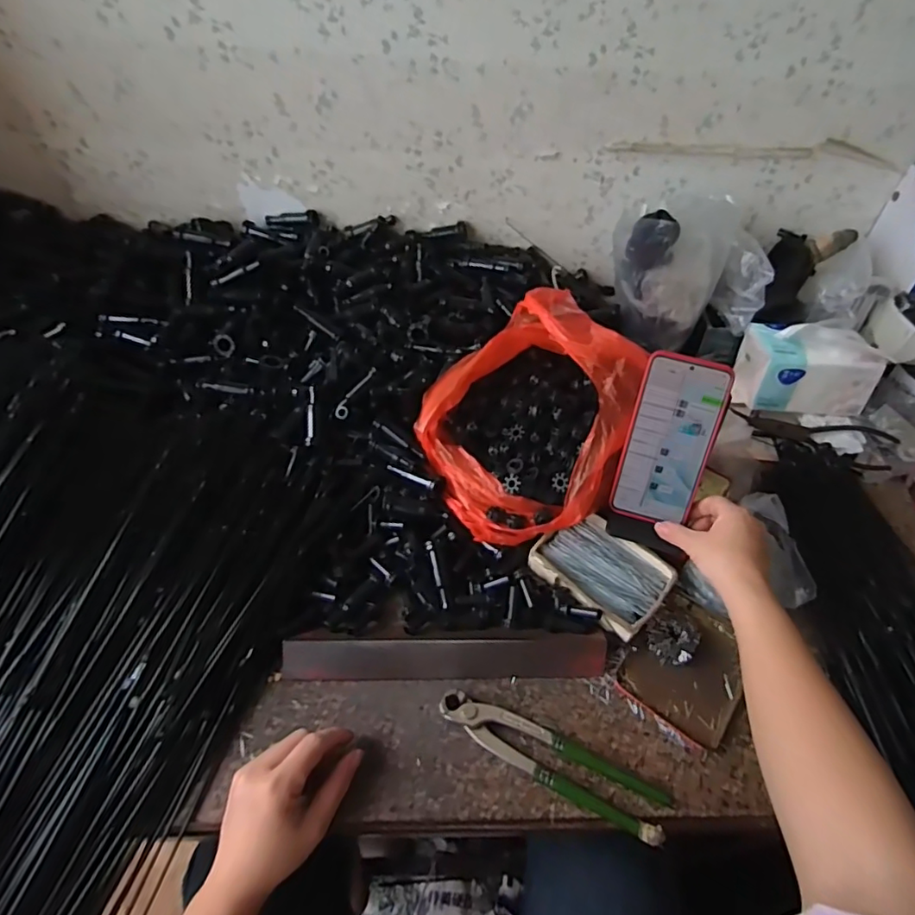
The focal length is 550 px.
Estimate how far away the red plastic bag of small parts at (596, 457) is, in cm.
56.4
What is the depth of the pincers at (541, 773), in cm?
45.1
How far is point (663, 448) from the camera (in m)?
0.511
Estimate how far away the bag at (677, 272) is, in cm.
68.0
